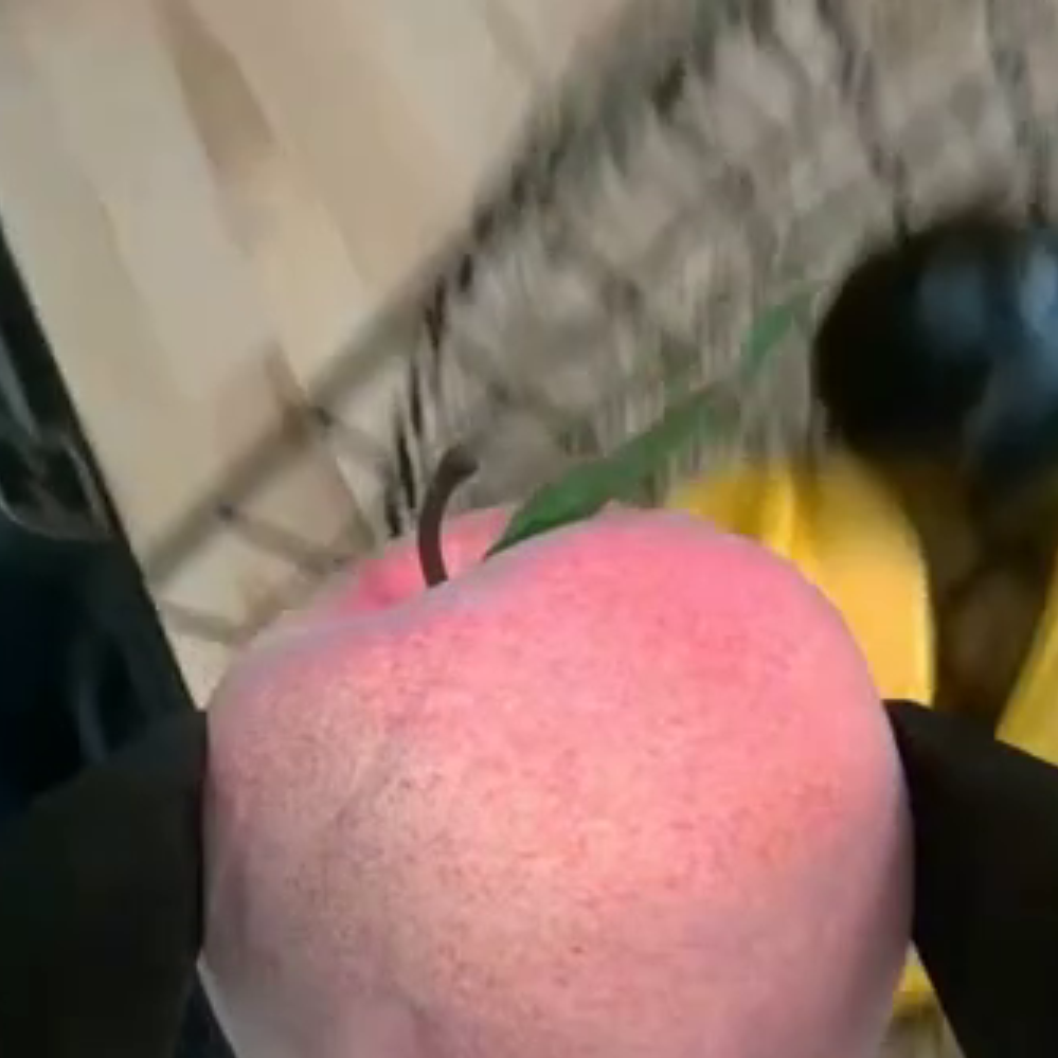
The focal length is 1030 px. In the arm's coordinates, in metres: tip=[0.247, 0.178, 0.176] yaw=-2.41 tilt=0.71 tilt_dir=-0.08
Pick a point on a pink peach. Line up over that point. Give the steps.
Pink peach: pixel (554, 834)
Spot straight below the gripper: (558, 745)
Offset right in the image ≈ 0.012 m
Offset up in the image ≈ -0.006 m
Image right, in the arm's axes = (cos(yaw), sin(yaw)) = (cos(-2.41), sin(-2.41)) = (-0.744, -0.668)
Image up, in the arm's axes = (-sin(yaw), cos(yaw)) = (0.668, -0.744)
Move = offset right × image right + offset up × image up = 0.012 × (-0.744, -0.668) + (-0.006) × (0.668, -0.744) = (-0.013, -0.004) m
New position = tip + move = (0.247, 0.178) + (-0.013, -0.004) = (0.234, 0.174) m
Length of the move = √((-0.013)² + (-0.004)²) = 0.014 m
Lined up before the move (within 0.02 m)? 0.014 < 0.02, so yes
